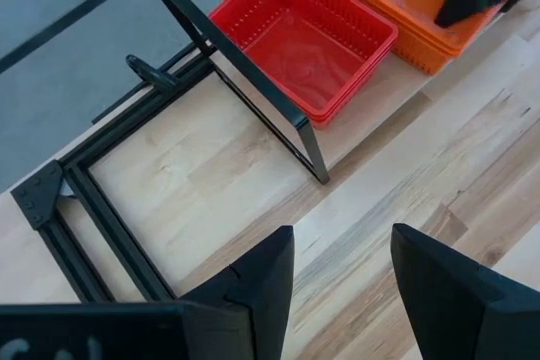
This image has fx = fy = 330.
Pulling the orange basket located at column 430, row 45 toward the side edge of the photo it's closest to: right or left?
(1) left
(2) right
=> (2)
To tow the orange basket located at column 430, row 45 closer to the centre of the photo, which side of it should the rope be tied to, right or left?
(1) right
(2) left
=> (2)
